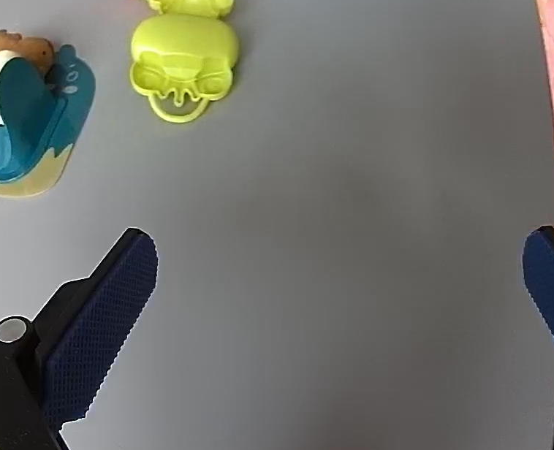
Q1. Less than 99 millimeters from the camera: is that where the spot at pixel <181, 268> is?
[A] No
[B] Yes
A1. A

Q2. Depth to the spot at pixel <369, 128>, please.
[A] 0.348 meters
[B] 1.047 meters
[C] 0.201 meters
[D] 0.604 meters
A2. C

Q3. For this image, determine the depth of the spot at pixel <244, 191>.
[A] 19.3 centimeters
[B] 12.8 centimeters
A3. A

